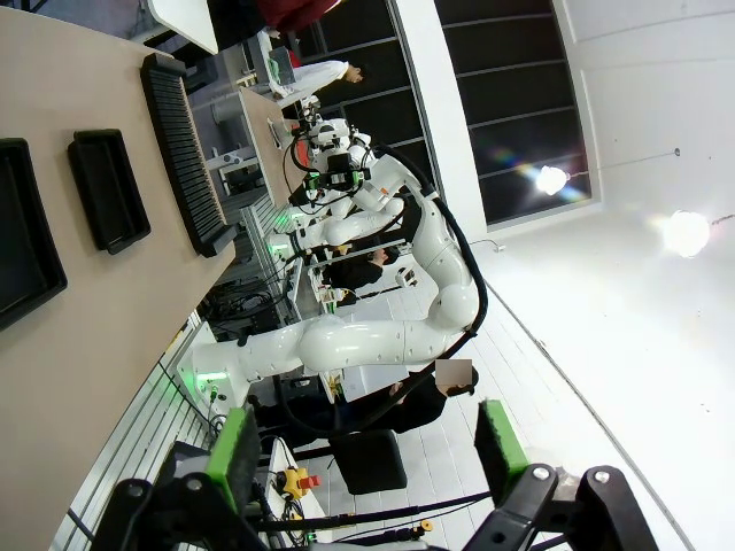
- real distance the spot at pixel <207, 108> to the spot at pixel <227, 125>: 0.53m
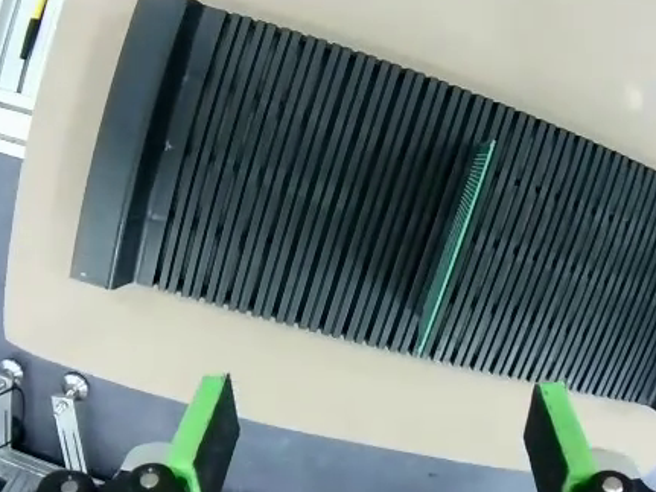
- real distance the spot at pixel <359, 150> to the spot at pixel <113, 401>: 1.27m
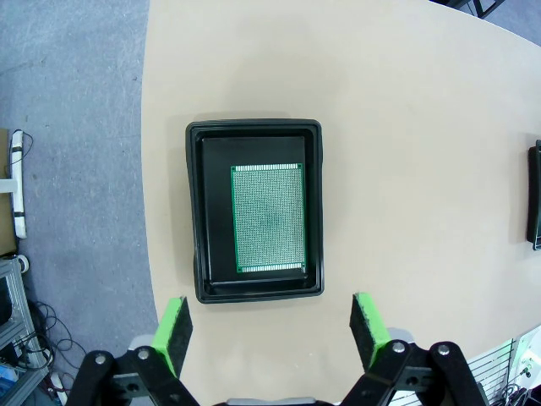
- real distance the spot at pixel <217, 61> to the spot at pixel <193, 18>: 0.07m
